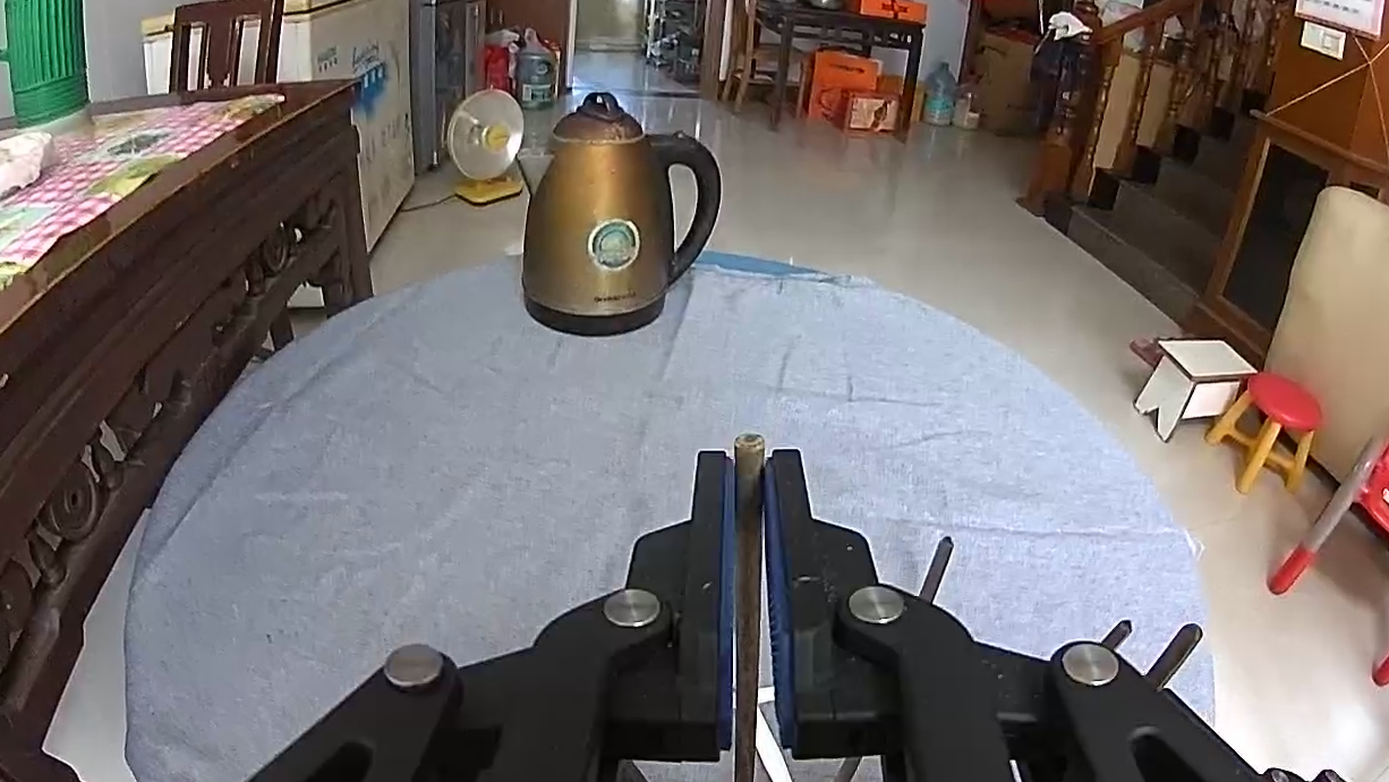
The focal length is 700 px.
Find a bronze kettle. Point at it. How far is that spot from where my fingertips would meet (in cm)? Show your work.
Where the fingertips would meet: pixel (734, 473), depth ≈ 13.1 cm
Bronze kettle: pixel (602, 257), depth ≈ 66.3 cm
Forward = object depth − fingertip depth = 66.3 − 13.1 = 53.2 cm
Right of the fingertips ≈ -12.9 cm
Down from the fingertips ≈ -6.8 cm
Total distance = √(forward² + right² + down²) = √(53.2² + (-12.9)² + (-6.8)²) = 55.2 cm
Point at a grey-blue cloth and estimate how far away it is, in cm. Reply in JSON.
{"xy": [439, 467], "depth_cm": 49.8}
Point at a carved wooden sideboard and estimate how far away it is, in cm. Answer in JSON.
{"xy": [148, 350], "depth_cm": 41.2}
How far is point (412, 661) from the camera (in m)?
0.067
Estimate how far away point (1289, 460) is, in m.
1.422
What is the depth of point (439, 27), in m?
2.620
